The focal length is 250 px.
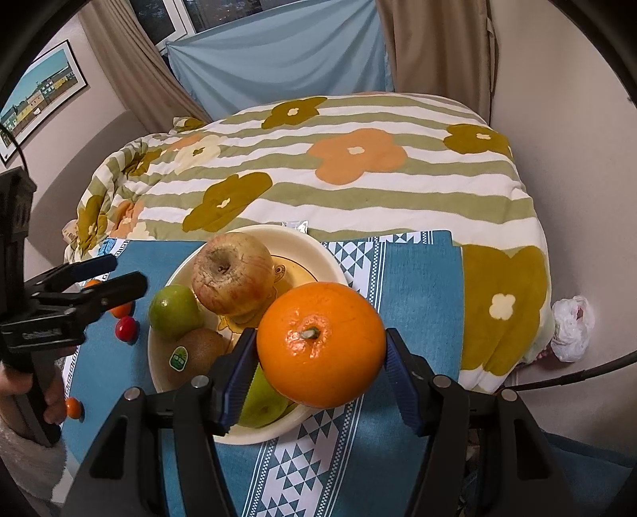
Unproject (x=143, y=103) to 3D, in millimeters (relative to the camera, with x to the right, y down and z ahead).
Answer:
(-1239, -1189, 1056)

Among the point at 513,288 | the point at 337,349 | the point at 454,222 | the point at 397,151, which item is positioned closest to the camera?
the point at 337,349

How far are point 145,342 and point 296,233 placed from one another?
0.752 feet

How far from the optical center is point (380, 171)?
1.886ft

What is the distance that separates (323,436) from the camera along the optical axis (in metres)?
0.156

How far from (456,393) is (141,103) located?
2.041m

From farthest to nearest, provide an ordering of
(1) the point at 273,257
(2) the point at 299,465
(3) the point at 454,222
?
(3) the point at 454,222 → (1) the point at 273,257 → (2) the point at 299,465

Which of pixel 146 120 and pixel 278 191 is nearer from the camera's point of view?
pixel 278 191

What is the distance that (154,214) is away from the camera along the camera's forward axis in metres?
0.758

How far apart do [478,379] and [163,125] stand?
2.132 m

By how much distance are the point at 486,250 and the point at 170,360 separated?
504 mm

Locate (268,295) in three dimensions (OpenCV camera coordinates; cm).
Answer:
(-4.2, 2.0, 19.9)

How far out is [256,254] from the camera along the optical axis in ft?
0.615

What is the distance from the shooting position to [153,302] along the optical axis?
7.54 inches

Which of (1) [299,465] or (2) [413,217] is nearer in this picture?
(1) [299,465]

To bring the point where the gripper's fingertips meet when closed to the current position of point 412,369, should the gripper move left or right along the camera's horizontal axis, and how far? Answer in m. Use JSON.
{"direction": "right", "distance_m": 0.034}

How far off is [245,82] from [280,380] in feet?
5.317

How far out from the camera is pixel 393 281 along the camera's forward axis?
206mm

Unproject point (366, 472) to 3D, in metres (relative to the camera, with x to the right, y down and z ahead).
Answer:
(0.035, 0.147, 0.131)

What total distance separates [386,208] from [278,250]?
0.345 m

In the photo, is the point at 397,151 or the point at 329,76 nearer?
the point at 397,151

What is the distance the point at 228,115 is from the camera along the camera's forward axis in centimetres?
130.5

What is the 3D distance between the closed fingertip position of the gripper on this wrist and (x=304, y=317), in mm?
39

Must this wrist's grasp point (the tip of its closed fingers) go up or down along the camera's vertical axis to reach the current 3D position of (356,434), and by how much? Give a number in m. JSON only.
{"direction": "down", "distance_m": 0.084}

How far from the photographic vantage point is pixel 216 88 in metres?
1.126

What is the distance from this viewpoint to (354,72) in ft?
3.252

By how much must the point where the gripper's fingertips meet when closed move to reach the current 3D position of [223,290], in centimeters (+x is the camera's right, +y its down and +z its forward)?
(-7.2, -2.3, 4.4)
